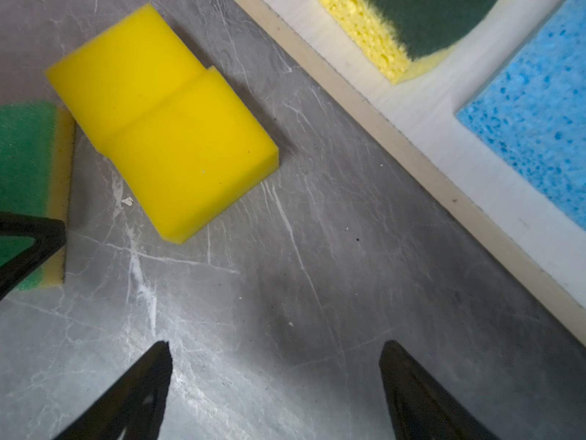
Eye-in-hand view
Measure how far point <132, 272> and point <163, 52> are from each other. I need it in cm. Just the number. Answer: 14.0
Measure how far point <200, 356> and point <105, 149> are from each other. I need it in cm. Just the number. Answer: 13.5
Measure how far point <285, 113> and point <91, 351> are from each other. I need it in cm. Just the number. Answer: 19.8
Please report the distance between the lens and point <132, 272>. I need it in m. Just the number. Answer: 0.159
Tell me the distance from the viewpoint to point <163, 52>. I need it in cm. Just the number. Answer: 16.0
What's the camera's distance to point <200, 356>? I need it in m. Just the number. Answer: 0.154
